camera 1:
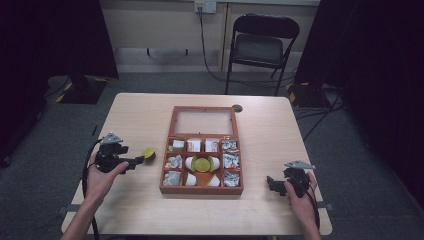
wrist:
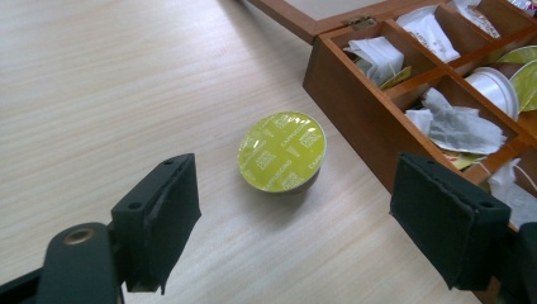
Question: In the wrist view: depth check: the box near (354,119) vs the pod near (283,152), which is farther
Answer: The box.

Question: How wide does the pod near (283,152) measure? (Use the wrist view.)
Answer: Roughly 5.2 cm.

